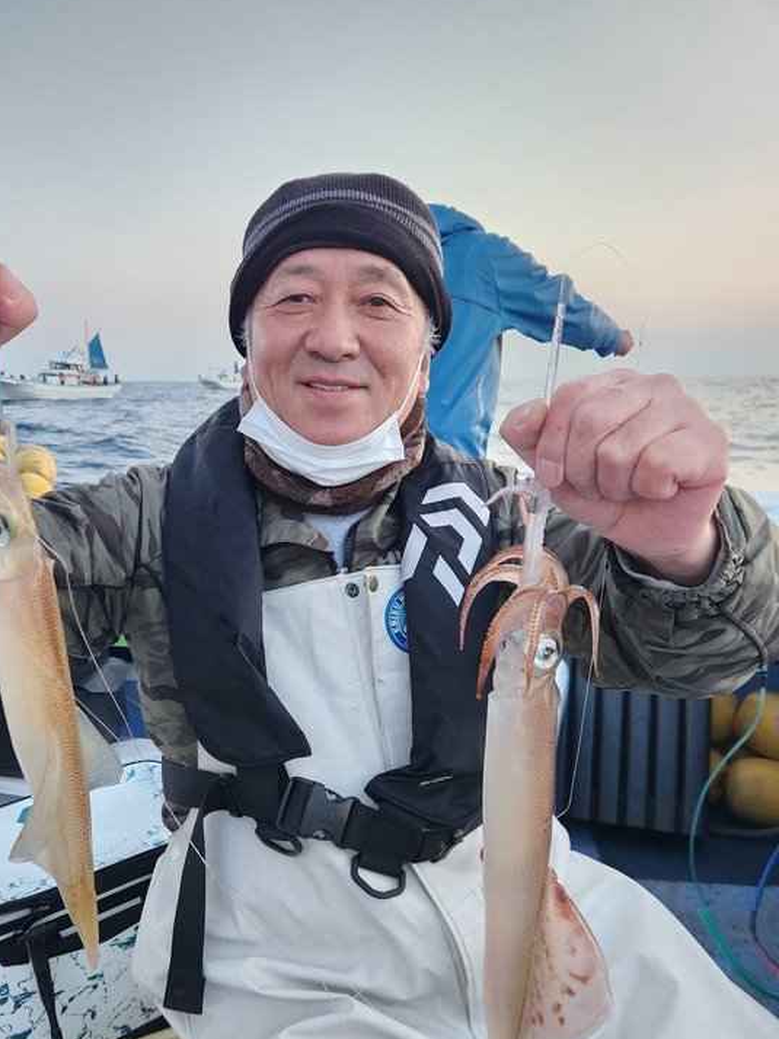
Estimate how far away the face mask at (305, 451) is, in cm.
72.5
